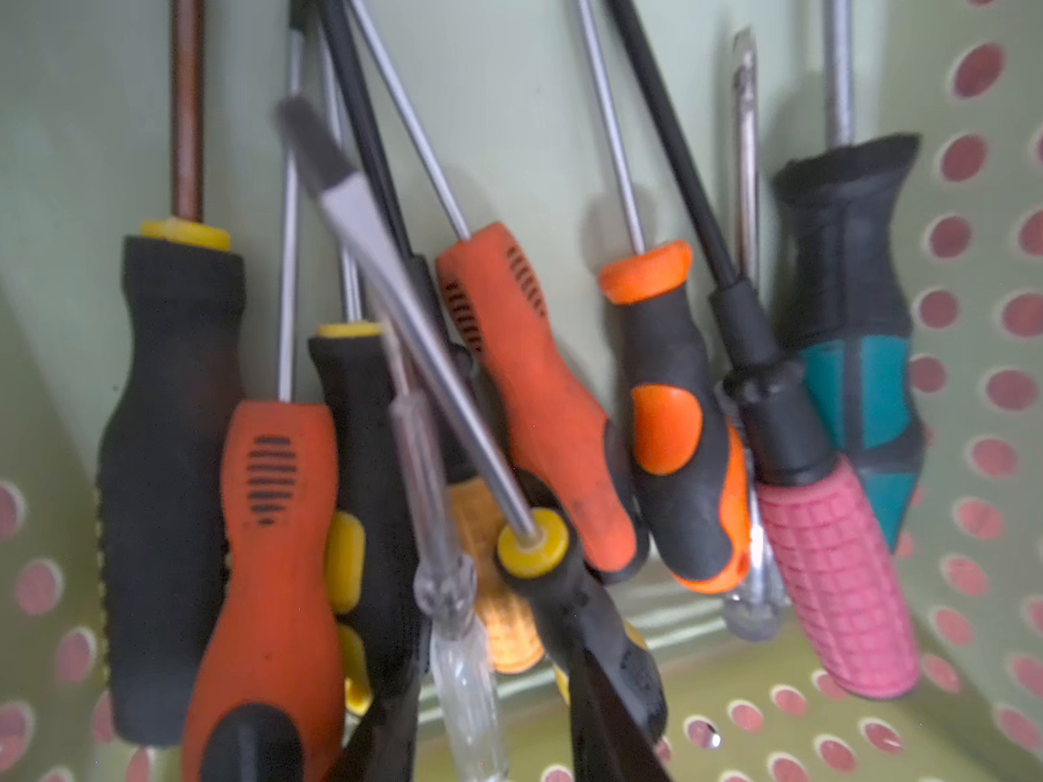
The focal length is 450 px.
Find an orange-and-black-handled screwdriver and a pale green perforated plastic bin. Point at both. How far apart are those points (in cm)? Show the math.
Orange-and-black-handled screwdriver: pixel (572, 462), depth: about 9.7 cm
Pale green perforated plastic bin: pixel (16, 93), depth: about 7.7 cm
Offset in the image plane: about 11.6 cm
Depth offset = 9.7 - 7.7 = 2.0 cm
Distance = sqrt(offset in the image plane^2 + depth offset^2) = sqrt(11.6^2 + 2.0^2) = 11.8 cm
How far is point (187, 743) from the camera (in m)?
0.07
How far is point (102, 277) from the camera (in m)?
0.09
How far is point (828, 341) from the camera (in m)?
0.10
